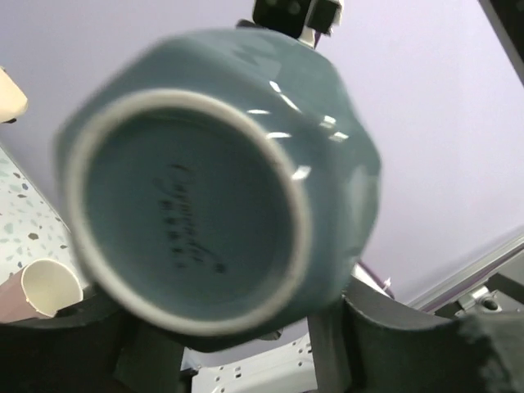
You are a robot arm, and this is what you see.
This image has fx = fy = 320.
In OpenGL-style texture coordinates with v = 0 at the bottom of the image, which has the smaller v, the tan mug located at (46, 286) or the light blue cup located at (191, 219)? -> the tan mug
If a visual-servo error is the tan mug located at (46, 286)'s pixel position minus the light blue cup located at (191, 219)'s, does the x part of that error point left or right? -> left
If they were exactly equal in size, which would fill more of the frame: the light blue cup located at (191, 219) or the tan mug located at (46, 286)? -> the light blue cup
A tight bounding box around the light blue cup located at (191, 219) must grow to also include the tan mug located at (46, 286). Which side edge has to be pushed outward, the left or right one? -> left
